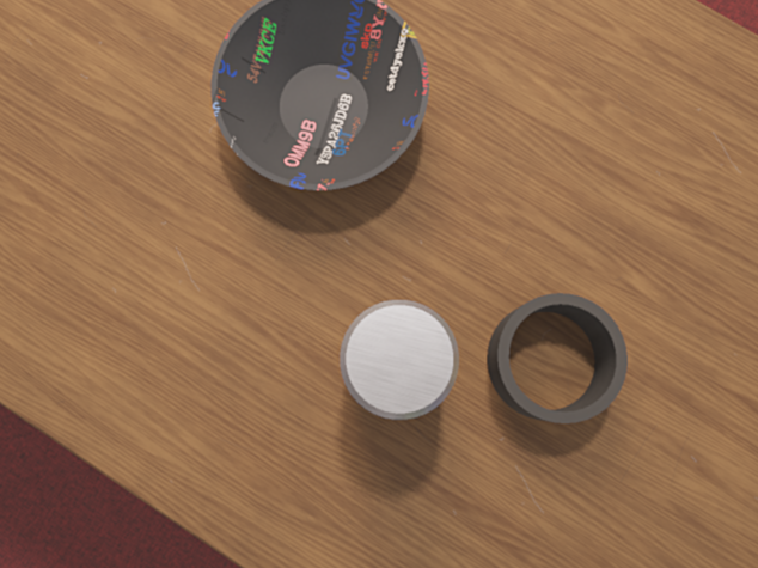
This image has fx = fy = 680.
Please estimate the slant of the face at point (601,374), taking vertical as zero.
0 degrees

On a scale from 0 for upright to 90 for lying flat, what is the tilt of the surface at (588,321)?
0 degrees

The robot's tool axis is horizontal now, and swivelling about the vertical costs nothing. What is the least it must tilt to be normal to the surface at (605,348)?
0 degrees

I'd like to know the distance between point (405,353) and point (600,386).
0.167 m

